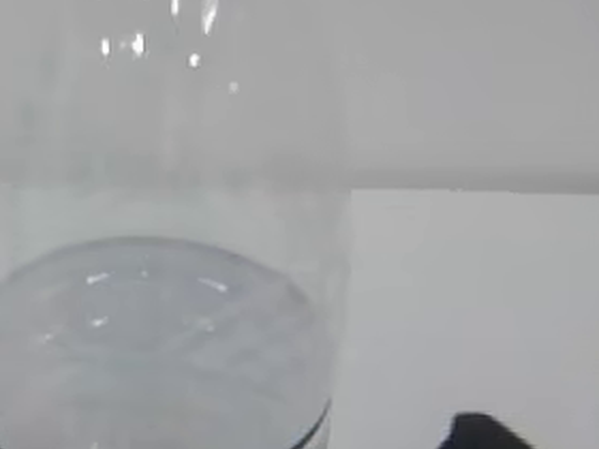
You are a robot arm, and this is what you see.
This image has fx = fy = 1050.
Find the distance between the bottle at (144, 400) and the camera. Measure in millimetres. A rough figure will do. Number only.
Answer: 142
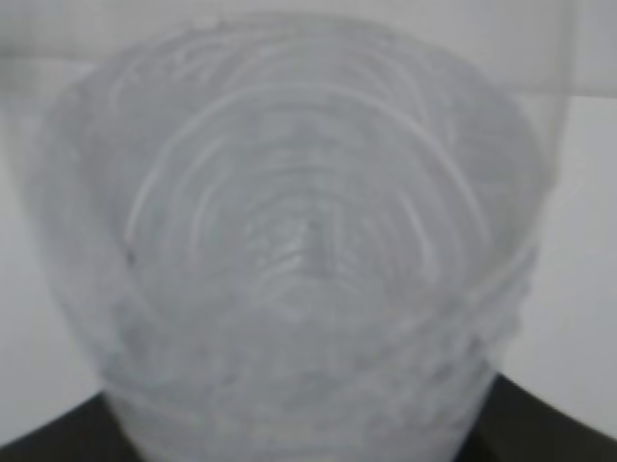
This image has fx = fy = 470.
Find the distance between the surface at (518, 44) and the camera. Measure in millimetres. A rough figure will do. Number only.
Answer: 387
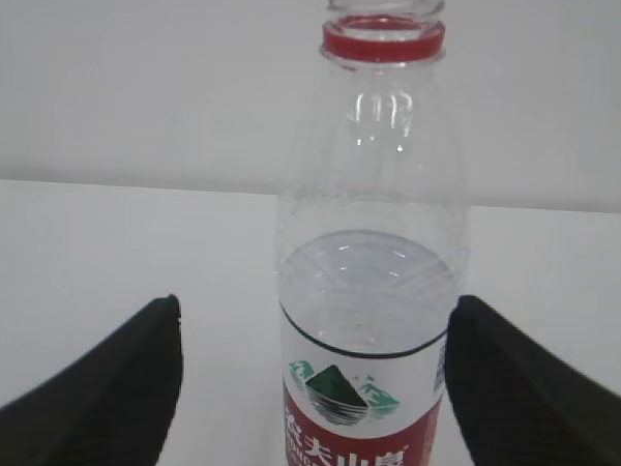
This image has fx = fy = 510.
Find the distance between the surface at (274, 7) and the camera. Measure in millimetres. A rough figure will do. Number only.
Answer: 373
